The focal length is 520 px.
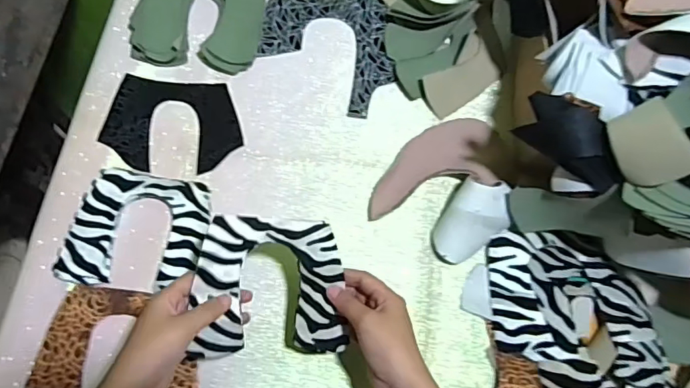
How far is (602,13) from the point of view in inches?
18.63

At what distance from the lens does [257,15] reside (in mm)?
635

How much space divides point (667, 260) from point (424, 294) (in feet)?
0.742

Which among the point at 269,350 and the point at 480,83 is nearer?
the point at 269,350

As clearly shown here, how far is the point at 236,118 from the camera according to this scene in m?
0.611

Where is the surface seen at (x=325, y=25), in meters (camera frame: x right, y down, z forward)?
(-0.025, -0.214, 0.656)

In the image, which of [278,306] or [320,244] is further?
[278,306]

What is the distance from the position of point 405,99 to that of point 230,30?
23.1cm

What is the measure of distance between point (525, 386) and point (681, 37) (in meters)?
0.342

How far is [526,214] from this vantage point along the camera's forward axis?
0.568 meters

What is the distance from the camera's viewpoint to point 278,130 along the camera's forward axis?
24.13 inches

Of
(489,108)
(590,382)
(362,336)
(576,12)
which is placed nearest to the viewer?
(362,336)

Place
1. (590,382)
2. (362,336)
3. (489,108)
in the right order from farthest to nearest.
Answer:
(489,108) → (590,382) → (362,336)

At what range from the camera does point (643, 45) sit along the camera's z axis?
0.468 m

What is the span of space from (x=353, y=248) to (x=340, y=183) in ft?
0.256

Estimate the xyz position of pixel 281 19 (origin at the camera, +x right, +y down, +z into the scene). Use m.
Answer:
(-0.081, -0.221, 0.649)

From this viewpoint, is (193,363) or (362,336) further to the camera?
(193,363)

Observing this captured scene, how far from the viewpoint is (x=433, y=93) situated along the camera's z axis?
0.631 metres

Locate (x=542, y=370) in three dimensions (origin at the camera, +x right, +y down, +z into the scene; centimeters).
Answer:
(19.0, 17.1, 53.2)

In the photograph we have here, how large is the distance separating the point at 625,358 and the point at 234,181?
434 mm

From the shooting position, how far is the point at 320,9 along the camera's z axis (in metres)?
0.662

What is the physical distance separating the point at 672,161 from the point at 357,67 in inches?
13.48

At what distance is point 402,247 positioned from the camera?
58.0 centimetres
